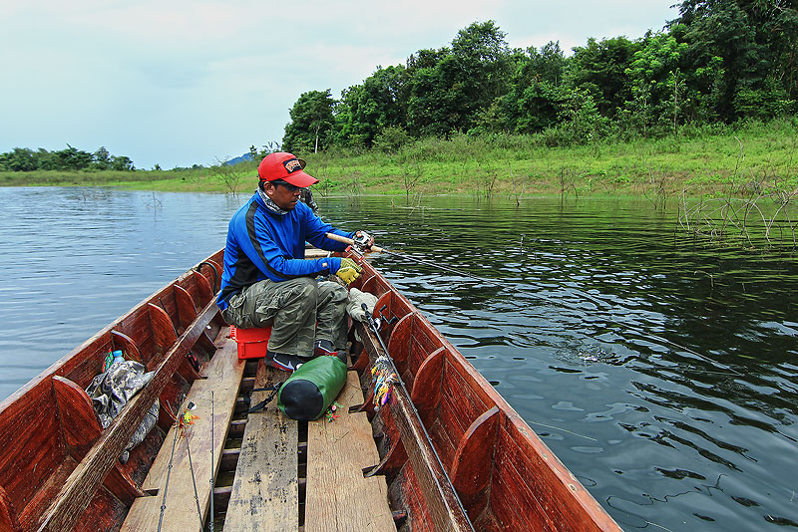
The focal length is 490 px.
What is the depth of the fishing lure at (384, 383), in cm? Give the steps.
Edge pixels: (381, 354), (383, 405)
Actual size ≈ 31.8 cm
Size in pixels = sqrt((383 - 381)^2 + (405 - 354)^2) = 51 px
Distance from the camera = focal length * actual size / size in pixels = 490 * 31.8 / 51 = 305.5 cm
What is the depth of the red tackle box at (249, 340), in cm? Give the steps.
Edge pixels: (229, 335), (270, 335)
Actual size ≈ 34.0 cm
Size in pixels = 270 - 229 = 41 px
Distance from the camera = focal length * actual size / size in pixels = 490 * 34.0 / 41 = 406.3 cm
